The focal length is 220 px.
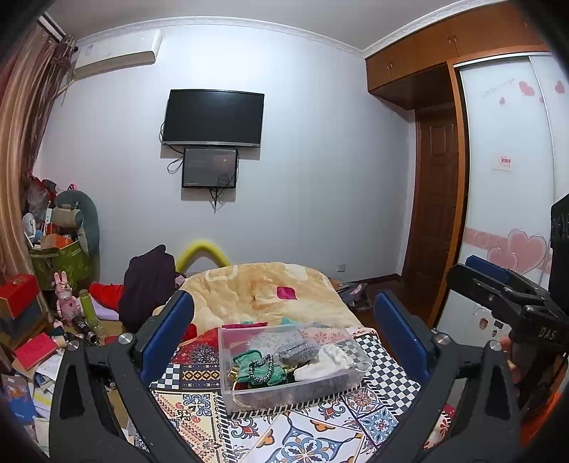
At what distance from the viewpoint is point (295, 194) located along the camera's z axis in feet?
5.83

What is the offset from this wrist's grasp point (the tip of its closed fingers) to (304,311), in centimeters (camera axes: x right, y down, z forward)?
(7.6, 27.3, 65.4)

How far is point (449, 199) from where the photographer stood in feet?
5.51

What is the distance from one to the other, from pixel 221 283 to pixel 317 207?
3.907 feet

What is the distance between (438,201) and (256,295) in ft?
6.60

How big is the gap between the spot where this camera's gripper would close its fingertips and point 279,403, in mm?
300

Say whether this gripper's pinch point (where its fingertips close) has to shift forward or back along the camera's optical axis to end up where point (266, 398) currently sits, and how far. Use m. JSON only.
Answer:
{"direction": "forward", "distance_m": 0.137}

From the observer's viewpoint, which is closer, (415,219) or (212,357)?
(212,357)

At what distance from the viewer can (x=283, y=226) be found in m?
1.80

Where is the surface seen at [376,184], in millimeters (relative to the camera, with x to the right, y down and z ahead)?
(924, -456, 2036)

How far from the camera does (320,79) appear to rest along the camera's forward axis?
64.03 inches

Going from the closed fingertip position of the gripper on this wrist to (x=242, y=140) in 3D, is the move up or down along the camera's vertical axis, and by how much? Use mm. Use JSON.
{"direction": "up", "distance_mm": 688}

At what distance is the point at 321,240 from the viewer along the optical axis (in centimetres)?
194.8

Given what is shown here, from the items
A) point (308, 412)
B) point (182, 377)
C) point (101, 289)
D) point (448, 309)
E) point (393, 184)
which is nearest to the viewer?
point (308, 412)

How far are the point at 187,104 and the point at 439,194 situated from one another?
2407 mm

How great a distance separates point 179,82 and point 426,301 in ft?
10.02

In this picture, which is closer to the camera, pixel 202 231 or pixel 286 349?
pixel 286 349

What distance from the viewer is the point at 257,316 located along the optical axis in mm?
755

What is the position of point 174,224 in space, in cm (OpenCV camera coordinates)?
(-83.6, -4.1, 150.5)

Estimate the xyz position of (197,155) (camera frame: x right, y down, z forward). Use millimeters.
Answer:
(-620, -528, 1394)

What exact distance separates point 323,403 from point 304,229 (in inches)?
63.29

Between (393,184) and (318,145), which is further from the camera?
(393,184)

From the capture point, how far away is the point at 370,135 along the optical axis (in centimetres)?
190.5

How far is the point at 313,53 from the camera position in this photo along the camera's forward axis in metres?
1.55

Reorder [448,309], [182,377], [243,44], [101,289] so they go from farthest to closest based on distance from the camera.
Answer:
[243,44], [448,309], [101,289], [182,377]

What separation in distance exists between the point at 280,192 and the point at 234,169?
1.375ft

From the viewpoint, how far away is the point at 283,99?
1570mm
